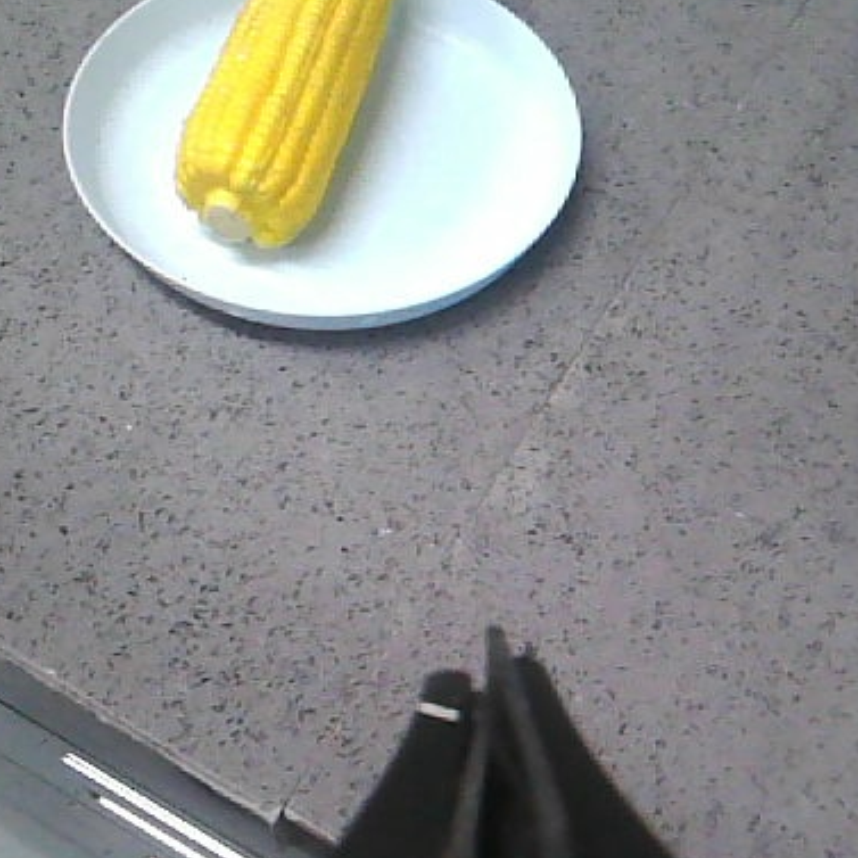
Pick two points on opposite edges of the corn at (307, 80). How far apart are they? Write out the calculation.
True span ≈ 5.0 cm
Edge pixels: (223, 47), (360, 102)
Span in the image = sqrt((360 - 223)^2 + (102 - 47)^2) = 148 px
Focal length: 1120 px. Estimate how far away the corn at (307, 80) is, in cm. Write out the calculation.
Depth = focal length * true span / span in the image = 1120 * 5.0 / 148 = 37.8 cm
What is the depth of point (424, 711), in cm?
10.3
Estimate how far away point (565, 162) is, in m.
0.41
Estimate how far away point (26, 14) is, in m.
0.45
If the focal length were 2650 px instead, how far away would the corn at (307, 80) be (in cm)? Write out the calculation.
Depth = focal length * true span / span in the image = 2650 * 5.0 / 148 = 89.5 cm
